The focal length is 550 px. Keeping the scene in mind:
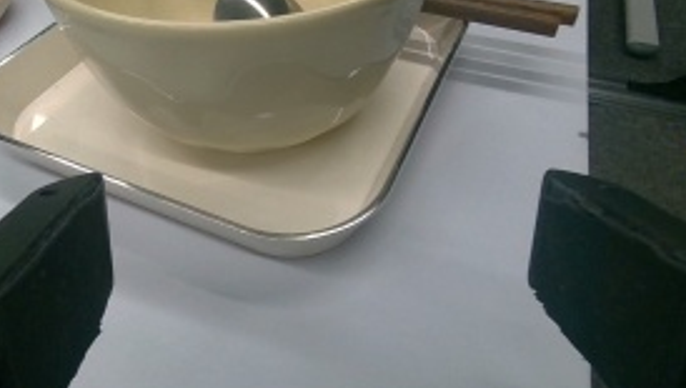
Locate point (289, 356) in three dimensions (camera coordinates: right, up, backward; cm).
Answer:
(-1.4, -4.2, -14.1)

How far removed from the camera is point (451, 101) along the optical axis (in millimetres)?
211

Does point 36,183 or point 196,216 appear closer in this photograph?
point 196,216

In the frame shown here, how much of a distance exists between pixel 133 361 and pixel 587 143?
0.163m

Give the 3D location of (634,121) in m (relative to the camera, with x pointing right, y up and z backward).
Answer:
(0.620, 0.158, -1.242)

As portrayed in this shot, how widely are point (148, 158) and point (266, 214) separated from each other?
49 mm

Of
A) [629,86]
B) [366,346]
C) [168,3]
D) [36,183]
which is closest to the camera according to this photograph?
[366,346]

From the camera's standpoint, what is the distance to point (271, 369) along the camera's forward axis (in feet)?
0.456

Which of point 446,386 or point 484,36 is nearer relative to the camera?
point 446,386

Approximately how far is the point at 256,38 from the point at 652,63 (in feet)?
4.883

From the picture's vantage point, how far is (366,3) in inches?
4.96

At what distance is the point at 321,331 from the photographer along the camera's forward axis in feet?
0.481

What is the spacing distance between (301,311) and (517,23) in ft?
0.432

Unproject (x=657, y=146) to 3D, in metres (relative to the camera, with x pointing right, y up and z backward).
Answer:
(0.636, 0.100, -1.191)

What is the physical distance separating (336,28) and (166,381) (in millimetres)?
96

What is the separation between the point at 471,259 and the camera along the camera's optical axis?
16.5 cm

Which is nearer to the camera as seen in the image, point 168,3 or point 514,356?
point 514,356

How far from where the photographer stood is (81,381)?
0.435 feet

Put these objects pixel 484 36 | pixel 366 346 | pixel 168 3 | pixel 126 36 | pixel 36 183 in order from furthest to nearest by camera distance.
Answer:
pixel 484 36 > pixel 168 3 > pixel 36 183 > pixel 366 346 > pixel 126 36

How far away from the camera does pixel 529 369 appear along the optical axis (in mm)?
145

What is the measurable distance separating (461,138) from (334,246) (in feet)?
0.215

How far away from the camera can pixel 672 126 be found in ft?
4.054

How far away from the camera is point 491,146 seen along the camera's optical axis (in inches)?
7.71
